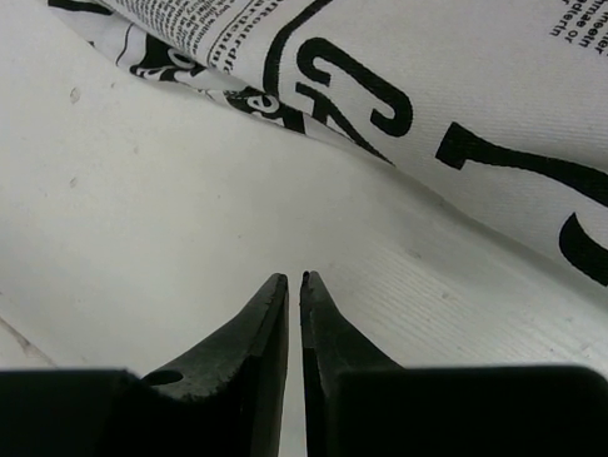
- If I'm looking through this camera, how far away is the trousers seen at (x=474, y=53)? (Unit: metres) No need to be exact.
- 0.12 m
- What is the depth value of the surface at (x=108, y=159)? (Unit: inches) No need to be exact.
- 10 in
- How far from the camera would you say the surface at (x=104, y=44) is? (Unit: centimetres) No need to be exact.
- 22 cm
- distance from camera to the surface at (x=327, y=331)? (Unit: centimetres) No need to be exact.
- 10 cm
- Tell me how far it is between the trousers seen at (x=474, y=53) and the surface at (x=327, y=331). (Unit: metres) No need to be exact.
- 0.08 m
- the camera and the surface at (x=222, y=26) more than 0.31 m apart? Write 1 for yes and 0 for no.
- 0
